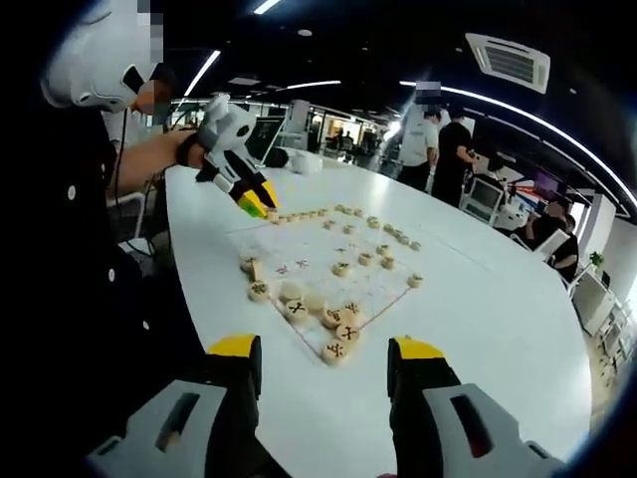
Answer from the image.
Hey, which is nearer the camera, the spot at (344,118) or the spot at (396,316)? That's the spot at (396,316).
closest to cam between the spot at (306,254) and the spot at (298,382)? The spot at (298,382) is nearer.
the spot at (450,362) or the spot at (473,205) nearer to camera Closer: the spot at (450,362)
Find the depth of the spot at (179,211). Roughly 401 millimeters.
how far between the spot at (450,362) and the spot at (396,316) My estimate is 100 millimeters.
I'm wondering how far the spot at (179,211) is from the spot at (298,382). Roughly 441 millimeters in a straight line.
